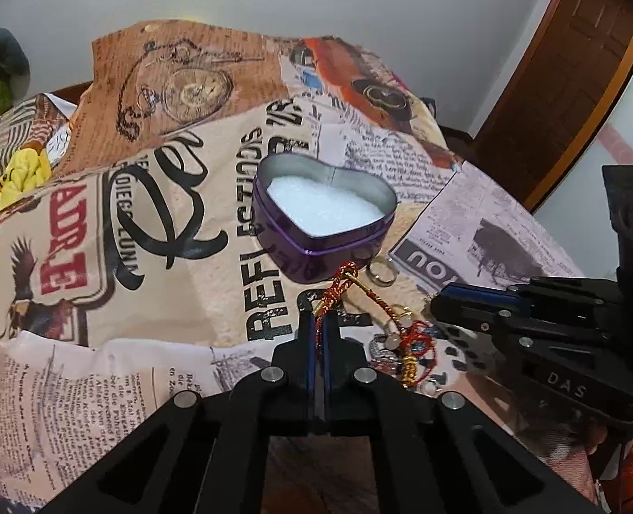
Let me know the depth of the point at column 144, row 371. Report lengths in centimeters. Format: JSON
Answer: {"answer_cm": 10.7}
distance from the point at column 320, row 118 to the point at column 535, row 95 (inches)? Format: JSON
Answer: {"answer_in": 77.2}
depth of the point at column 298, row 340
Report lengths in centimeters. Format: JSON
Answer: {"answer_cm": 9.9}
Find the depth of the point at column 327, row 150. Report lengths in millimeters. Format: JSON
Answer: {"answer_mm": 266}
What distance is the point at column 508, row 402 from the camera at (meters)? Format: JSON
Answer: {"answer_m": 0.120}
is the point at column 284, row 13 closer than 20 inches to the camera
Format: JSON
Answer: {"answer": false}
